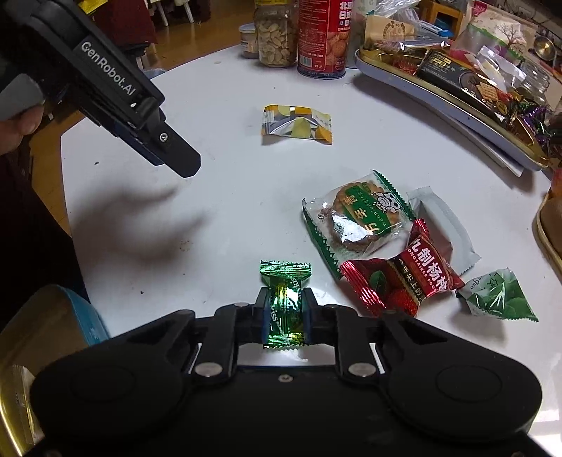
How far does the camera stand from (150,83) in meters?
0.090

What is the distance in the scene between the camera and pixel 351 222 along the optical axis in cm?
17.6

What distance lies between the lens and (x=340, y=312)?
0.092m

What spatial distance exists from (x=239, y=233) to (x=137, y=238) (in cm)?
9.1

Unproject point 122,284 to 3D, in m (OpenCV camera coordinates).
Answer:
(-0.130, 0.043, 0.175)

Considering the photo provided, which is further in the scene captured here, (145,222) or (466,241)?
(145,222)

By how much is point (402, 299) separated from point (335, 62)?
1.073ft

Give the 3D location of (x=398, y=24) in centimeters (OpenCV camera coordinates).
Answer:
(17.0, -31.3, 28.0)

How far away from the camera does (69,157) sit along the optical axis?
26.7 cm

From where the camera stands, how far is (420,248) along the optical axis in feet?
0.490

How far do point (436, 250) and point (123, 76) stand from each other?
19.7 cm

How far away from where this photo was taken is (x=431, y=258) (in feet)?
0.482

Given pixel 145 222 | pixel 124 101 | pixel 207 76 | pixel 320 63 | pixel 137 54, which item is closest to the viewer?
pixel 124 101

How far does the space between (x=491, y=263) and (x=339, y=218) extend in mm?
151

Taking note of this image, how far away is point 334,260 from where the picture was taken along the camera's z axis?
0.572 feet

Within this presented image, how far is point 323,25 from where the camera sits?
0.860ft

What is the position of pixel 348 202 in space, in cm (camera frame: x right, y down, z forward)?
(4.4, -2.0, 18.5)

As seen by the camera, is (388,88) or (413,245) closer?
(413,245)

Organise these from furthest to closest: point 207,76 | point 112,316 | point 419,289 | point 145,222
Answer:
point 207,76 → point 145,222 → point 112,316 → point 419,289

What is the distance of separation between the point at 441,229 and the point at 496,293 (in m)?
0.066

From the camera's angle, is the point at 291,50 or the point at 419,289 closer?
the point at 419,289

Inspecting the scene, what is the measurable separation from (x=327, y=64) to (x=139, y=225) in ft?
1.032

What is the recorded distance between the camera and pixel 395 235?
18.2 centimetres
